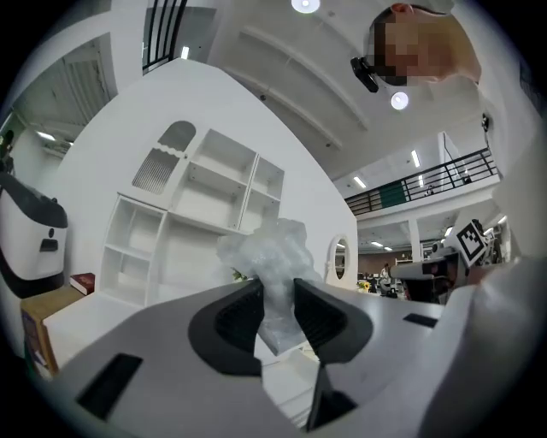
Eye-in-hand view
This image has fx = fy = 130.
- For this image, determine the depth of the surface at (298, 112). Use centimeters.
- 389.6 centimeters
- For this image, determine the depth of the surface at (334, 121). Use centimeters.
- 402.2 centimeters
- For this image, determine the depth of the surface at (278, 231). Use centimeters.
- 11.5 centimeters
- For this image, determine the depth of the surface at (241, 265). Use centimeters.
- 9.8 centimeters
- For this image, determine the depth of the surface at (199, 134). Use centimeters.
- 68.1 centimeters
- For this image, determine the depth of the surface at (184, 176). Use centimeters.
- 64.6 centimeters
